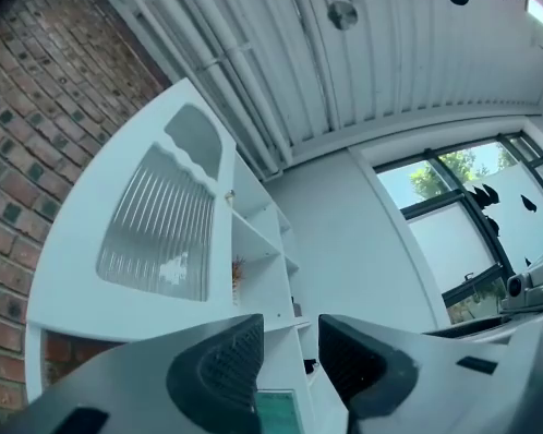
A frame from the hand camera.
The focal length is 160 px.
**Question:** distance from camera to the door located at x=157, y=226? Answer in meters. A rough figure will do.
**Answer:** 0.25 meters

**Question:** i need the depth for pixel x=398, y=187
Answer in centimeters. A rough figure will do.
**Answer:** 147 centimeters

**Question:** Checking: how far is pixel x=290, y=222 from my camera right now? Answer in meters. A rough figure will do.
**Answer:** 1.37 meters

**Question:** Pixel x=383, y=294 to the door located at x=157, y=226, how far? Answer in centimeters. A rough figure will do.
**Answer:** 111 centimeters

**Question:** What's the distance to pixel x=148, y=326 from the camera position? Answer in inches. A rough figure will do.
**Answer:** 6 inches

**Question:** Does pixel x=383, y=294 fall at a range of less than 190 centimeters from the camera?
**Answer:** yes

